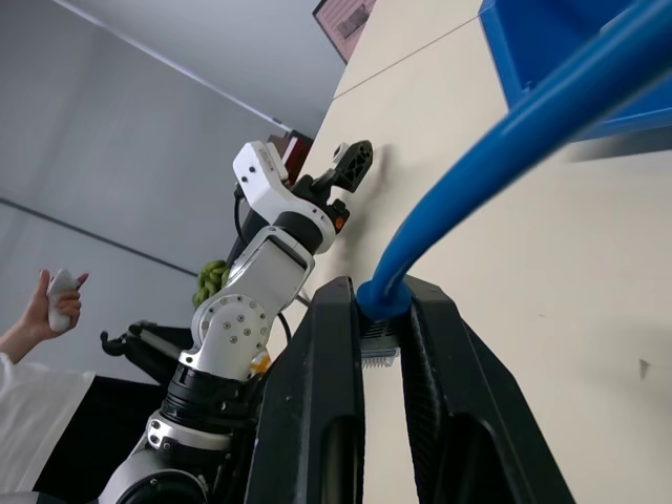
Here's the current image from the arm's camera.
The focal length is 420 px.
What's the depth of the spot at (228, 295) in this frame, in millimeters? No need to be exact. Maybe 309 mm.
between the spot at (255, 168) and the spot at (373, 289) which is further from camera The spot at (255, 168) is the farther one.
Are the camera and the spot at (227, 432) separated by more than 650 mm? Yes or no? No.
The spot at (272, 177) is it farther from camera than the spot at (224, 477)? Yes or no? Yes.
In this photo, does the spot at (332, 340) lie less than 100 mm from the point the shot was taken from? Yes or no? Yes.
